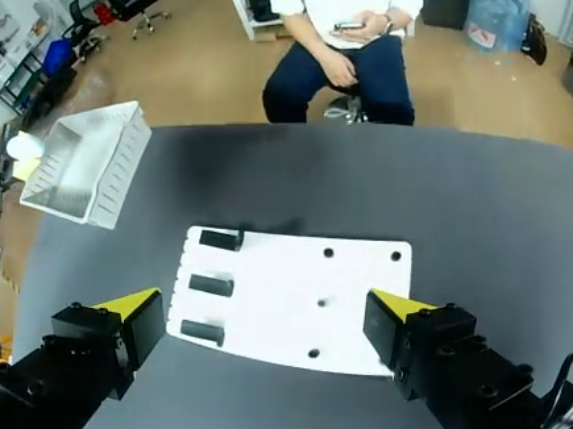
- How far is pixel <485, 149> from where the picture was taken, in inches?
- The depth is 13.2 in.
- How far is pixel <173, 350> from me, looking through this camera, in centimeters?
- Its depth is about 33.0 cm.
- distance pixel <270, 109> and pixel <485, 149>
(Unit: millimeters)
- The distance is about 728 mm.
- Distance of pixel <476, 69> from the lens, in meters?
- Pixel <476, 69> sits about 1.239 m away.
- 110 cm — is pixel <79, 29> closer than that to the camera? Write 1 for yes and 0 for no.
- 0
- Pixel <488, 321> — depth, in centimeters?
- Roughly 25.7 cm from the viewpoint.
